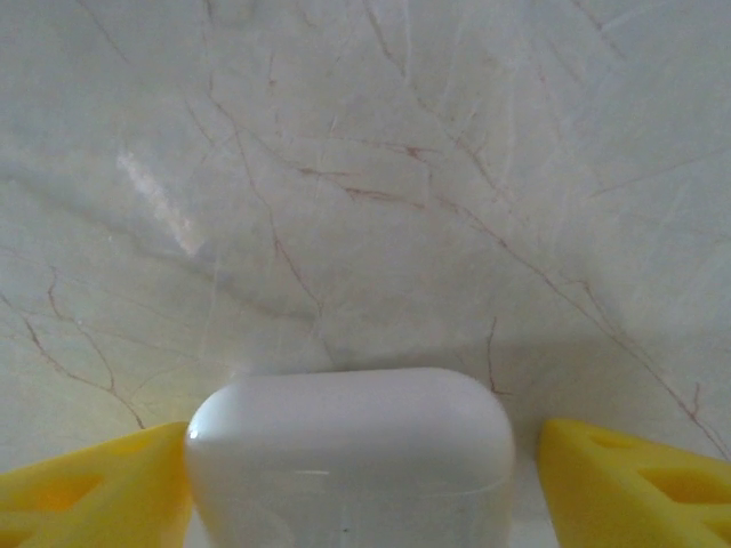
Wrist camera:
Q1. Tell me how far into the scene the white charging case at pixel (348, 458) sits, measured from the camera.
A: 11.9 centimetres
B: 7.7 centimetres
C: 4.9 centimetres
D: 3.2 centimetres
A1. B

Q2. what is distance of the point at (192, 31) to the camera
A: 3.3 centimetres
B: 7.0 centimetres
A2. B

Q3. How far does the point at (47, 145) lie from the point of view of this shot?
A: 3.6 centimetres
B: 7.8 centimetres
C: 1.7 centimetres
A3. B

